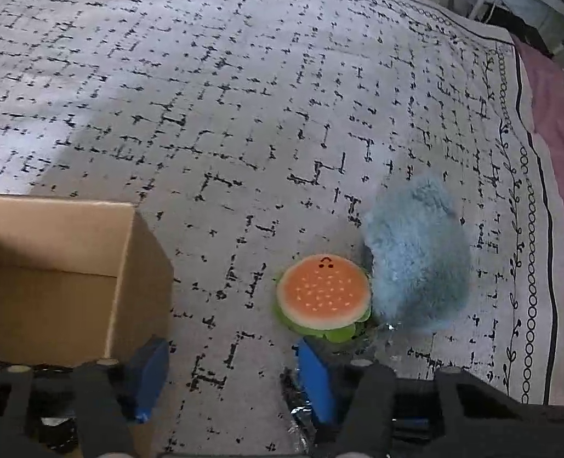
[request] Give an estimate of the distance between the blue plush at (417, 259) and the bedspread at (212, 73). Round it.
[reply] 27 centimetres.
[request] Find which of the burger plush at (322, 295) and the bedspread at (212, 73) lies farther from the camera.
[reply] The bedspread.
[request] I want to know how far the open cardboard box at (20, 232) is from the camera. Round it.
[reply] 20 centimetres.
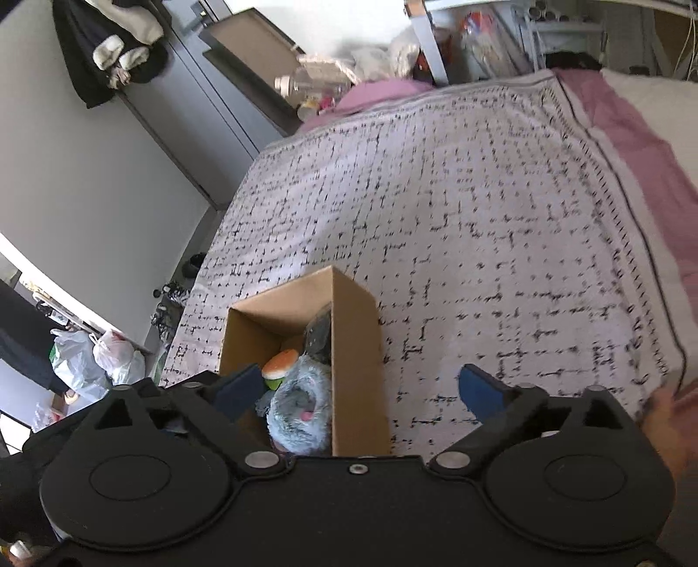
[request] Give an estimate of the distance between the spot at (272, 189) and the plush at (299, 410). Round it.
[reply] 52 centimetres.
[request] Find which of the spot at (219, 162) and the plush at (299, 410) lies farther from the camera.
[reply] The spot at (219, 162).
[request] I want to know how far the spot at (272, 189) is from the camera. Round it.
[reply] 65 centimetres.
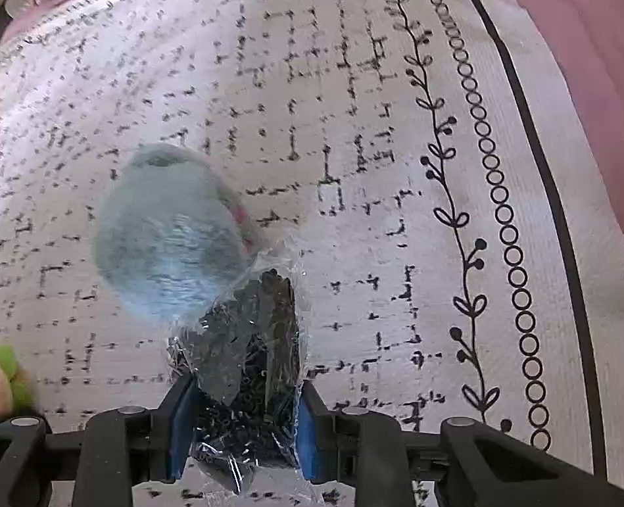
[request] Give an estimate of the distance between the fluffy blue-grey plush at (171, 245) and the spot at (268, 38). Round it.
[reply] 22 centimetres.
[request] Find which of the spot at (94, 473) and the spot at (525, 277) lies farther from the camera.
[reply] The spot at (525, 277).
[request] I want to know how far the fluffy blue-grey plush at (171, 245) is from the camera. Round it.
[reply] 20 centimetres.
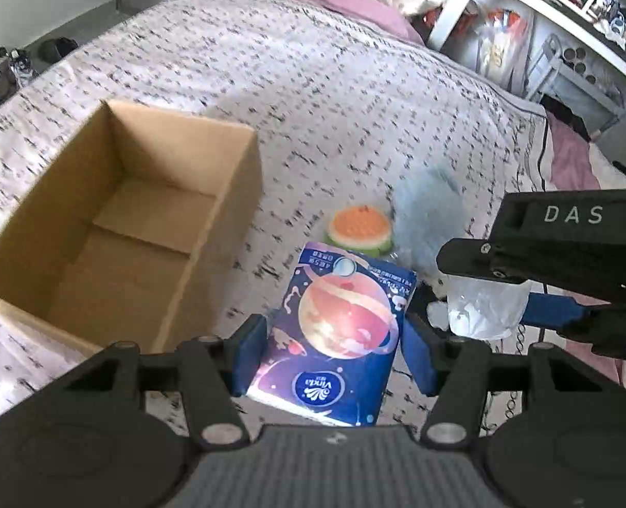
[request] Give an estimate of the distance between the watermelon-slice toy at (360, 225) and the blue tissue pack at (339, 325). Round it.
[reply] 22 centimetres.
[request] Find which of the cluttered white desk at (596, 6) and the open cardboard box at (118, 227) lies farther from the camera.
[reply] The cluttered white desk.
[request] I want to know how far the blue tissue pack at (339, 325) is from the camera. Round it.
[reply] 13 centimetres.
